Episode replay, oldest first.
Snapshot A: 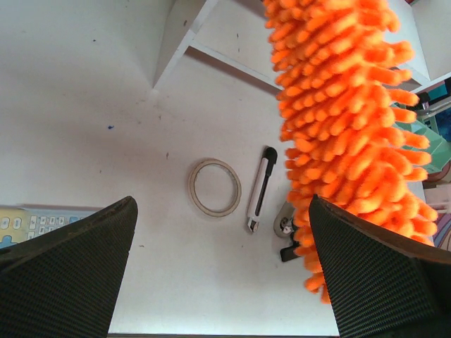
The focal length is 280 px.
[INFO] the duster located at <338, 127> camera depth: 6.3 inches
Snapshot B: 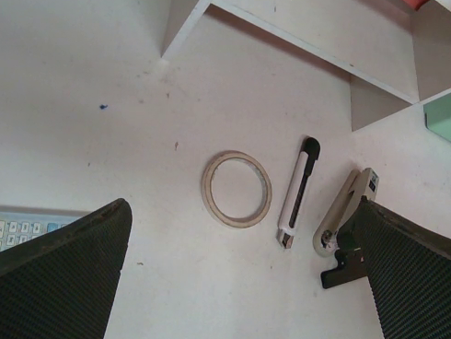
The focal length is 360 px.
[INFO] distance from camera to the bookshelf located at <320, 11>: 16.1 inches
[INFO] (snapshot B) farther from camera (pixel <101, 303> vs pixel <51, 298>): pixel <101, 303>
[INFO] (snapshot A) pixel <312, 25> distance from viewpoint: 6.9 inches
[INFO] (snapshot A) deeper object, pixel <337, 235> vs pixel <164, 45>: pixel <164, 45>
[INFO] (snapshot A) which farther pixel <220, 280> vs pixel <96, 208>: pixel <220, 280>
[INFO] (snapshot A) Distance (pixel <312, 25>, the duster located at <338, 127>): 2.8 inches
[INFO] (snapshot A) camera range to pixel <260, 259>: 17.6 inches
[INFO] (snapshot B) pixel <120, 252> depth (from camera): 5.6 inches
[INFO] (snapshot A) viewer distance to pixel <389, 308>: 2.9 inches
